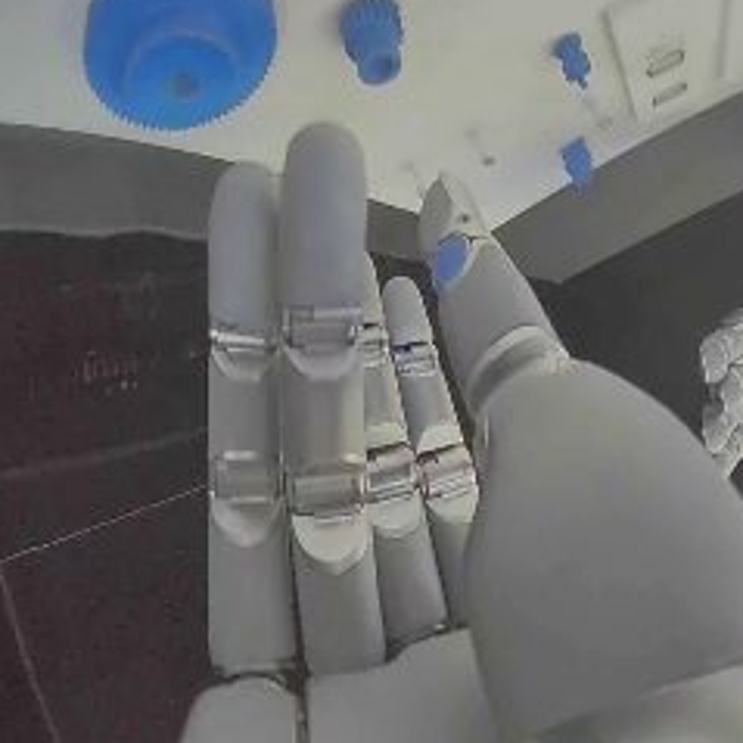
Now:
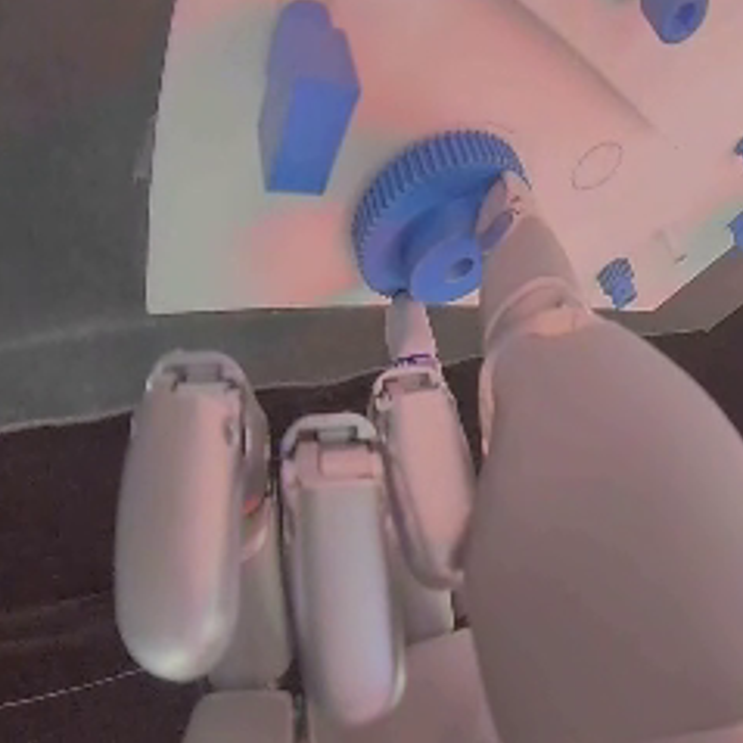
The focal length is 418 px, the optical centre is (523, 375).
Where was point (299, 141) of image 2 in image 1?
moved
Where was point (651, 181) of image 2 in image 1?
[441, 54]
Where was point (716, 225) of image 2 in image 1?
[544, 146]
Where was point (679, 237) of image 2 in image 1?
[493, 144]
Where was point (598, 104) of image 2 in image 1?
out of view
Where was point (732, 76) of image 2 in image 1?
out of view
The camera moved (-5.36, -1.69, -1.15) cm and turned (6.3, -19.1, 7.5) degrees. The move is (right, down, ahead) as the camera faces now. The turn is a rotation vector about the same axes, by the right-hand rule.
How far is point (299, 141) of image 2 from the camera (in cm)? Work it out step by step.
Same point in image 1: it moved, so can't triangulate
Depth ≈ 6.2 cm
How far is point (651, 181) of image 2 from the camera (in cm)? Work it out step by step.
Same point in image 1: (441, 54)
Lens distortion: too large to triangulate
Depth ≈ 18.7 cm
